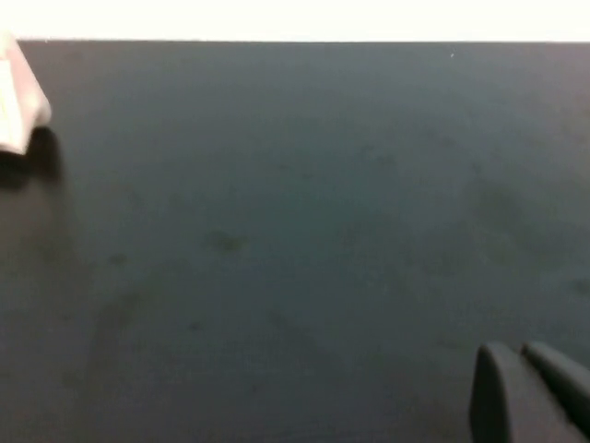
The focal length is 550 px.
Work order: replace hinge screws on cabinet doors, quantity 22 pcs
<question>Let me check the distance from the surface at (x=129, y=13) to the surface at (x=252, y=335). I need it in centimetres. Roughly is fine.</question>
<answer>42 centimeters</answer>
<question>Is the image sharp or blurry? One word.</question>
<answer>Blurry</answer>
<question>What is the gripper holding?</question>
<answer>Nothing</answer>
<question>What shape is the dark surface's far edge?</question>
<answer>The far edge is a straight line.</answer>
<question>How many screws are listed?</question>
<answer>The work order lists 22 pieces.</answer>
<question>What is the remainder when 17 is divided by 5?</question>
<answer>It is two</answer>
